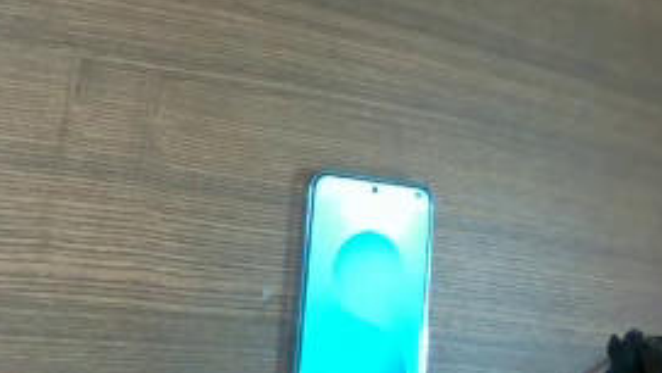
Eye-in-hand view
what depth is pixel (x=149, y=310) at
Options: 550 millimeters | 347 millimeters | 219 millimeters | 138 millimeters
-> 347 millimeters
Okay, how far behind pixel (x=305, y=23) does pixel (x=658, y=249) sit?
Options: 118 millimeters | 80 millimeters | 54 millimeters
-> 118 millimeters
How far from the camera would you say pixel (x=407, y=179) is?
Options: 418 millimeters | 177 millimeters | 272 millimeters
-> 418 millimeters
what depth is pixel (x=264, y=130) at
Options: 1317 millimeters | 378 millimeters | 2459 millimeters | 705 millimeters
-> 378 millimeters
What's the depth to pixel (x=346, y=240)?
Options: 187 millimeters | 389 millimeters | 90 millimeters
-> 389 millimeters
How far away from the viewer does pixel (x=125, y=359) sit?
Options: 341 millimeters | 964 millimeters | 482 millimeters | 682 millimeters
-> 341 millimeters
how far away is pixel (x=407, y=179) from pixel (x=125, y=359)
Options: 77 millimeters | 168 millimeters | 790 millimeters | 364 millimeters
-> 168 millimeters
